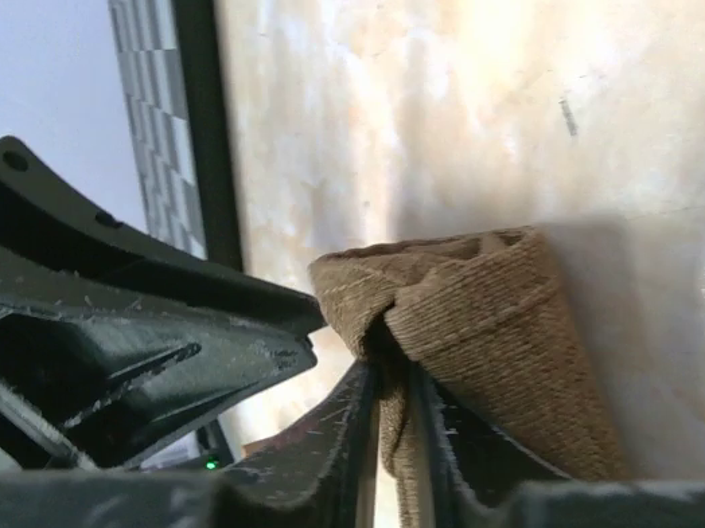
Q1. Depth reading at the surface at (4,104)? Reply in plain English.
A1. The depth is 61.7 cm.

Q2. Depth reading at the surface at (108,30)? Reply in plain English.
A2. The depth is 62.3 cm.

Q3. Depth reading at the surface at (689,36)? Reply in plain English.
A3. The depth is 7.6 cm.

